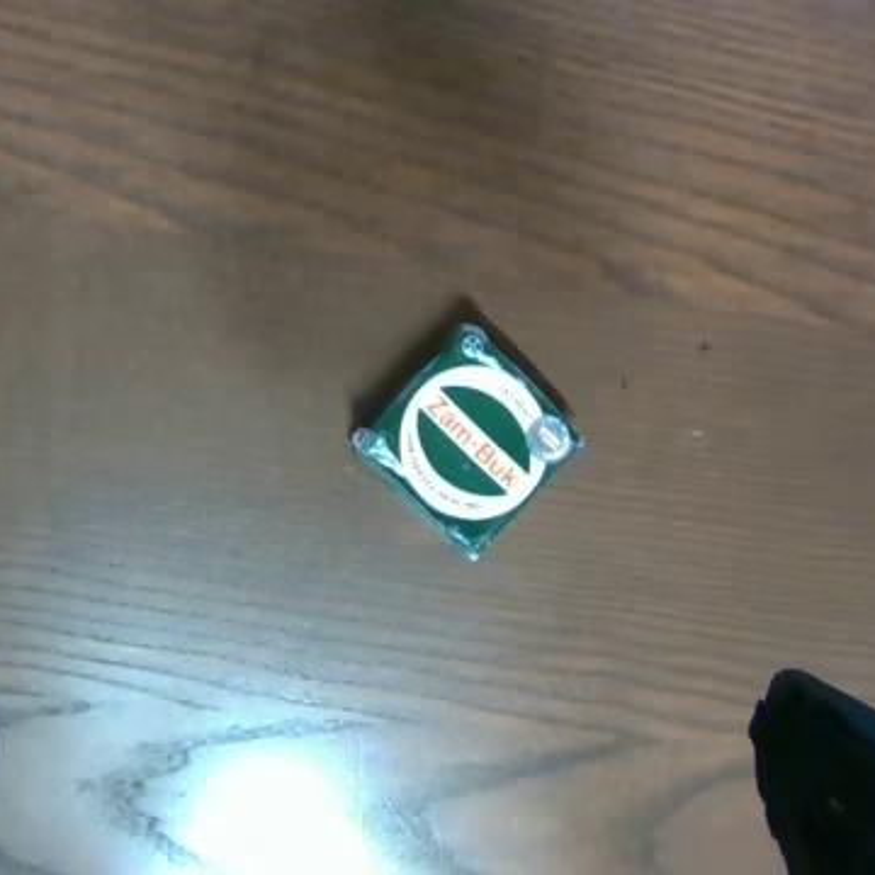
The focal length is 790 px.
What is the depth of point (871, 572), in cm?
33.7
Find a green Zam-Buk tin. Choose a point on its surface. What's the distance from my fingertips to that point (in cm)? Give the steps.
Where the fingertips would meet: pixel (362, 718), depth ~ 9.5 cm
Green Zam-Buk tin: pixel (472, 438), depth ~ 29.1 cm
Ahead = object depth - fingertip depth = 29.1 - 9.5 = 19.6 cm
Right of the fingertips ~ 3.9 cm
Down from the fingertips ~ -3.4 cm
Distance = sqrt(ahead**2 + right**2 + down**2) = sqrt(19.6**2 + 3.9**2 + (-3.4)**2) = 20.3 cm
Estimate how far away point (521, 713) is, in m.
0.318
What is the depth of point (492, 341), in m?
0.315
